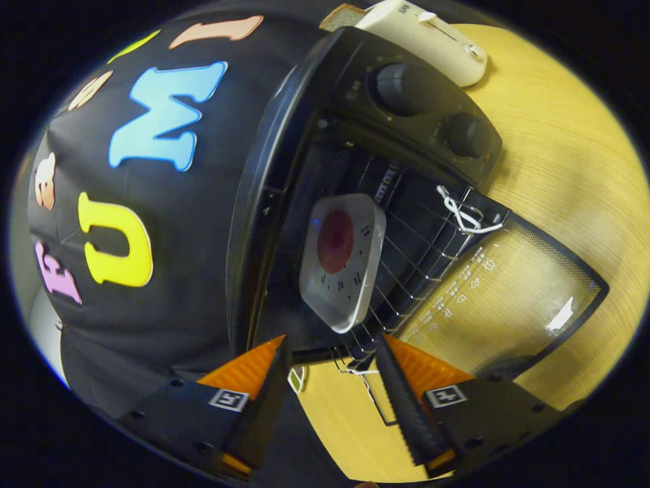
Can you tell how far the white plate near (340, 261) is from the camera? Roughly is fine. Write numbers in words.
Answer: two hundred forty-nine millimetres
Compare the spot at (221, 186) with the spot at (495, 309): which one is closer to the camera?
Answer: the spot at (495, 309)
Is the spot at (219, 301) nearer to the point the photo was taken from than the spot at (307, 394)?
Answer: no
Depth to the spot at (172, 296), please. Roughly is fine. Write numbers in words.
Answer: five hundred thirty-six millimetres
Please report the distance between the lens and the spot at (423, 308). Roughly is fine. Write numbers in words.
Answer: two hundred one millimetres
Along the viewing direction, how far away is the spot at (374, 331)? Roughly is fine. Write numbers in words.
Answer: two hundred thirteen millimetres
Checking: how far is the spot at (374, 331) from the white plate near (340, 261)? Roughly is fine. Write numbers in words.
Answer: ninety-nine millimetres
